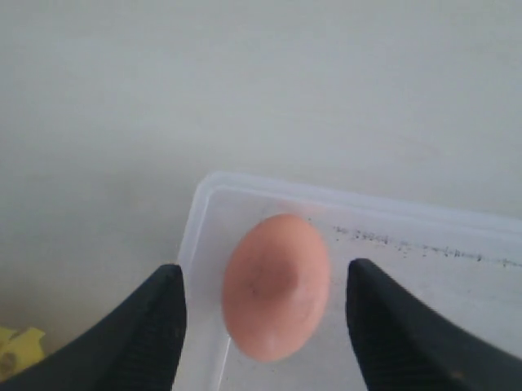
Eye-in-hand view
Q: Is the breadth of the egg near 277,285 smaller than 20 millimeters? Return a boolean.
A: false
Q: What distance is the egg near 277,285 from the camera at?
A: That's 148 millimeters.
